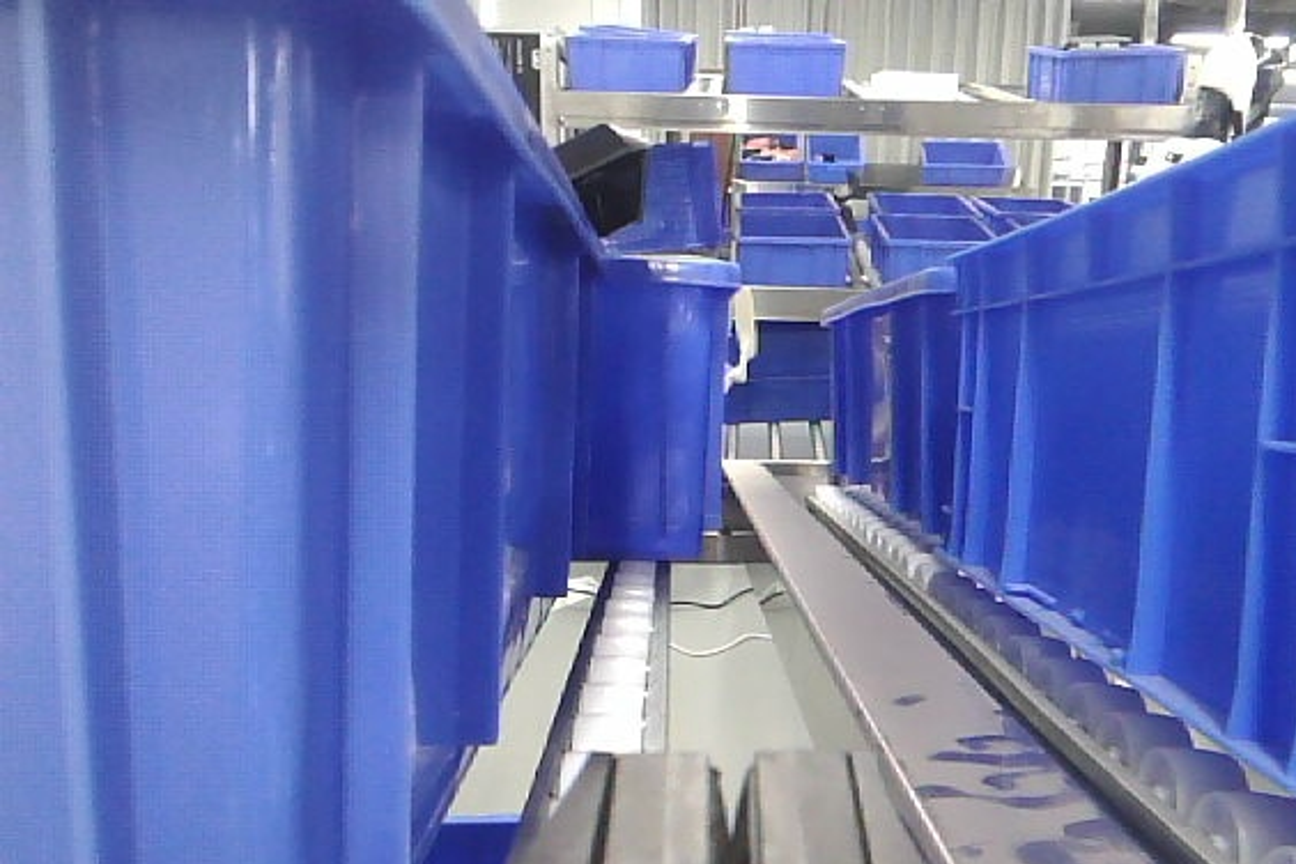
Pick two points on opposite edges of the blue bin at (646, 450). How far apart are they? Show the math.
True span ≈ 17.9 cm
Endpoints: (637, 557), (665, 258)
Apparent span = √((665 − 637)² + (557 − 258)²) = 300 px
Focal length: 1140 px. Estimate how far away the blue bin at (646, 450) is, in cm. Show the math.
Distance = focal length × true span / apparent span = 1140 × 17.9 / 300 = 68.0 cm
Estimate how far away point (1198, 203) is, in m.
0.323
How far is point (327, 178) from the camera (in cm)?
18.3
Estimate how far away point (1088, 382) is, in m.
0.437
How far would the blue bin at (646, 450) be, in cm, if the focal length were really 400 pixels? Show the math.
Distance = focal length × true span / apparent span = 400 × 17.9 / 300 = 23.9 cm
